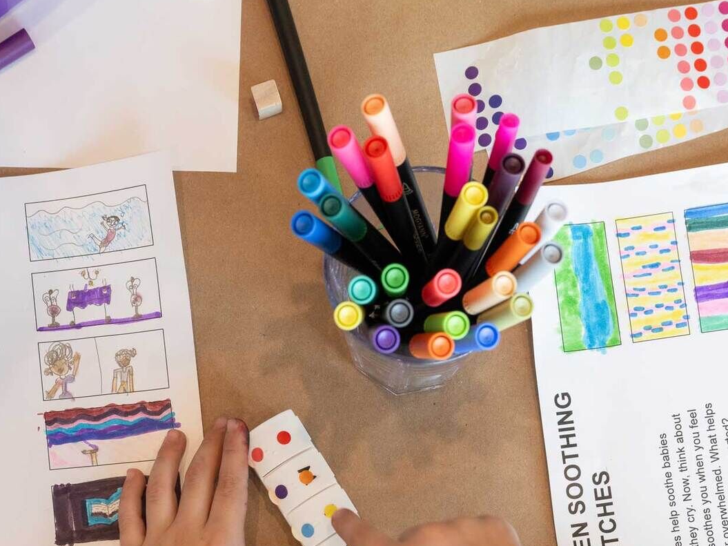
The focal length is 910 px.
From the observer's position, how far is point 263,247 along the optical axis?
0.63 metres

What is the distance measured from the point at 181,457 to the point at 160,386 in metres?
0.05

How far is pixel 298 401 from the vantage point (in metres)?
0.61

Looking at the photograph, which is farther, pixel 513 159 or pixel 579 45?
pixel 579 45

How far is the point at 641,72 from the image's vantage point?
651 millimetres

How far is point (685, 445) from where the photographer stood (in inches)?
23.8

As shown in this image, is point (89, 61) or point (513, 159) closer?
point (513, 159)

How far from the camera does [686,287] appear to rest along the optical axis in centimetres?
62

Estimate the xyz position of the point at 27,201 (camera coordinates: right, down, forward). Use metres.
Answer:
(-0.23, -0.05, 0.63)

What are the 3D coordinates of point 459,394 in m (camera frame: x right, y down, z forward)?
(0.07, 0.08, 0.61)

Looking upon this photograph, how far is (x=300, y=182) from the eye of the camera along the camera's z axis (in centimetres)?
43

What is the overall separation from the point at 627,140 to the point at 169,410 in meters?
0.37

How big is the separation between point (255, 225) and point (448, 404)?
180mm

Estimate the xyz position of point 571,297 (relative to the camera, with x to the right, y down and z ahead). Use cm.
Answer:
(14, 2, 62)

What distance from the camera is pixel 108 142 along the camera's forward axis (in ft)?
2.10

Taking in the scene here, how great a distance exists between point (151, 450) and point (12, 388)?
0.10 meters

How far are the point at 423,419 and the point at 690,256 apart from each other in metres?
0.22

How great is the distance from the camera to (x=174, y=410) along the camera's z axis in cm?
61

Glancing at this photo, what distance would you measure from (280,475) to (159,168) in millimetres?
226

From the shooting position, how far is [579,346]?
0.61 meters

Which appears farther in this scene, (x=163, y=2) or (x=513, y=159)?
(x=163, y=2)
